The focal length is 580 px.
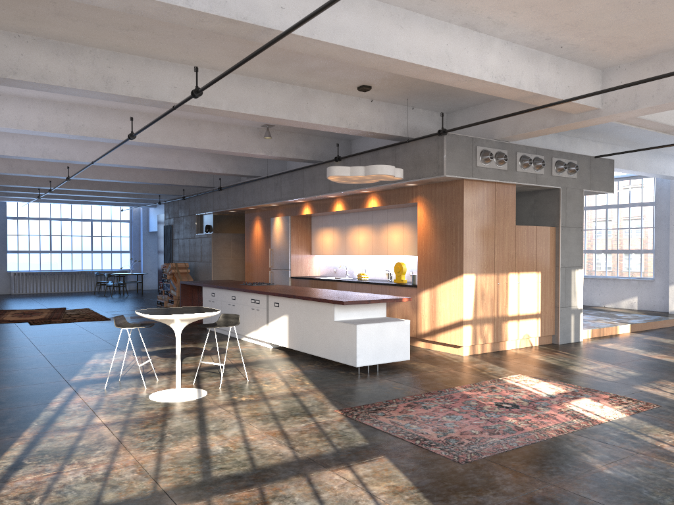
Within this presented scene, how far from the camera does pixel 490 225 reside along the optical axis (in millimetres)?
9202

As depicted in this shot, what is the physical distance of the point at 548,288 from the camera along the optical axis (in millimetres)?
10058

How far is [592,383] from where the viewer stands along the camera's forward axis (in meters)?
7.11

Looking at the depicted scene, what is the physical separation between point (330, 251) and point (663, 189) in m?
9.35

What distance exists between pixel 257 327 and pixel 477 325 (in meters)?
3.70

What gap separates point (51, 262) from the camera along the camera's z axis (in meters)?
23.4

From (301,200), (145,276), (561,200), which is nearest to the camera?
(561,200)

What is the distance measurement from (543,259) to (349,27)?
6016 mm

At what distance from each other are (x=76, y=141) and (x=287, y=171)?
14.2 feet

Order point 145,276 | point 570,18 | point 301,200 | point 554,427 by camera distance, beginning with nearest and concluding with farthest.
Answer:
point 554,427, point 570,18, point 301,200, point 145,276

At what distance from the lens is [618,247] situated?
54.9ft

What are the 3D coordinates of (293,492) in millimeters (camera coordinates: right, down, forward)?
(-448, 1507, 3856)

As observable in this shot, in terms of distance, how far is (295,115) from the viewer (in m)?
8.27

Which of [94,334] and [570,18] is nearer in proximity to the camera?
[570,18]

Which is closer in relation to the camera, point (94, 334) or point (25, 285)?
point (94, 334)

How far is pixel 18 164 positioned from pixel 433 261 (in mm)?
10552

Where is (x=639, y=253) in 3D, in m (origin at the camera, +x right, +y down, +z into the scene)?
(7.73, -0.33, 16.22)

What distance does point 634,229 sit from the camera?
53.5 ft

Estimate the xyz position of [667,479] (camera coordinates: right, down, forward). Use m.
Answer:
(2.14, 1.50, 4.09)

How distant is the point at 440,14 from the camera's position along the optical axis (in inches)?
228

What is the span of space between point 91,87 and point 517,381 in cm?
611

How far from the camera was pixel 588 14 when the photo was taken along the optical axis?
228 inches
